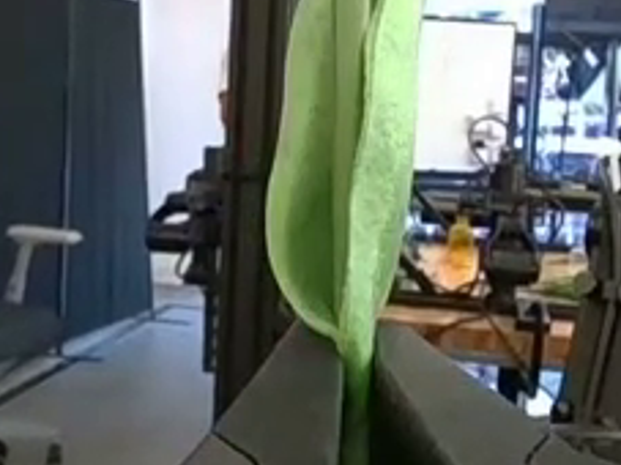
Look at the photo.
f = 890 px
What's the range from the camera to point (x=195, y=77), in m?

about 4.66 m

What's the camera depth reading for the thin green stem at (x=354, y=294), in m?

about 0.10 m

Is the long green leaf at (x=321, y=116) nearer than 0.062 m to the camera or not?

nope

Estimate how far from the lens point (x=595, y=315) is. In m, please.

about 0.44 m

Please report the distance between the lens and point (x=504, y=61). In m, please.

about 4.74 m

Is point (x=34, y=23) more remote from the camera than point (x=231, y=356)?

yep

For this image, is point (x=135, y=6) less than 2 m away from the camera?

nope

